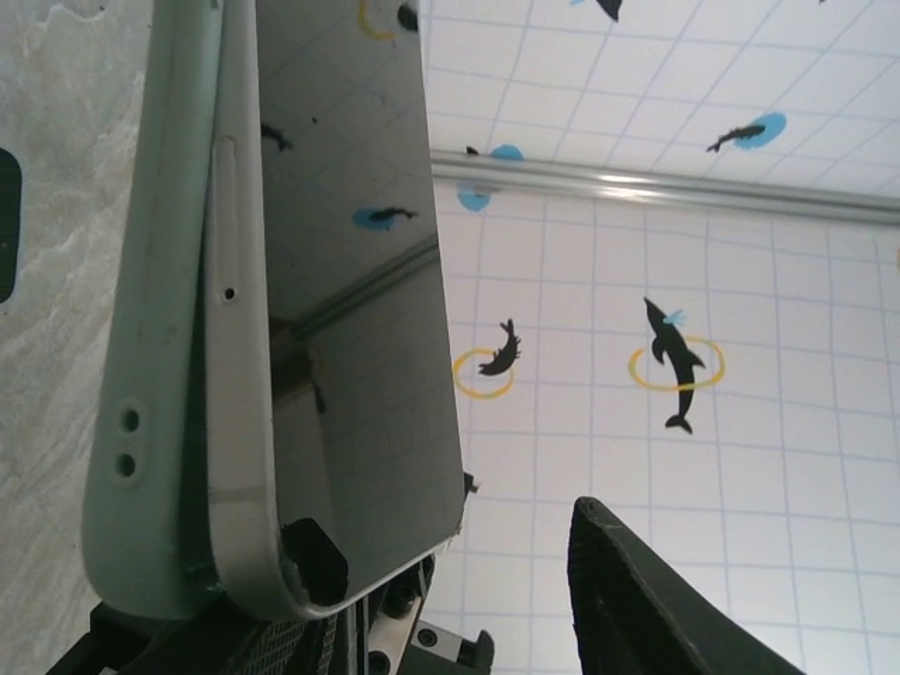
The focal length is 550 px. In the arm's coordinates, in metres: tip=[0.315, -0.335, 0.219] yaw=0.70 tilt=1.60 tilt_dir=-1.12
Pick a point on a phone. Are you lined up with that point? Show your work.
Phone: at (353, 281)
Where the gripper would land, going straight down: (359, 524)
Gap right in the image ≈ 0.029 m
Gap up in the image ≈ -0.031 m, after correcting for the viewing angle (in raw pixels, the point is above the landing spot)
Image right, in the arm's axes = (cos(yaw), sin(yaw)) = (cos(0.70), sin(0.70)) = (0.765, 0.644)
Image up, in the arm's axes = (-sin(yaw), cos(yaw)) = (-0.644, 0.765)
Move = gap right × image right + gap up × image up = 0.029 × (0.765, 0.644) + (-0.031) × (-0.644, 0.765) = (0.042, -0.005) m
New position = tip + move = (0.315, -0.335) + (0.042, -0.005) = (0.357, -0.340) m
Length of the move = √(0.042² + (-0.005)²) = 0.042 m
Lined up (within 0.02 m)? 0.042 ≥ 0.02, so no
